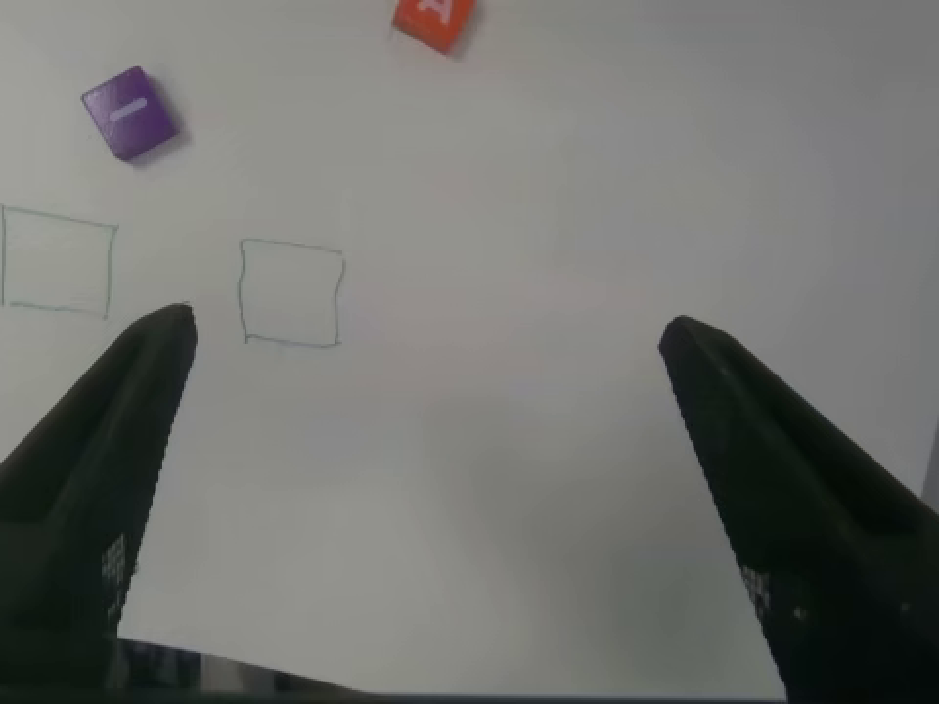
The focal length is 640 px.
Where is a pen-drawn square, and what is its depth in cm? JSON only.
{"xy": [55, 247], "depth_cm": 29.8}
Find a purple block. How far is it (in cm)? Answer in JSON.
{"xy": [134, 120], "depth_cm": 27.9}
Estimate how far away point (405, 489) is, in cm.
32.9
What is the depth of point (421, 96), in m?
0.305
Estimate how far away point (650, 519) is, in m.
0.344
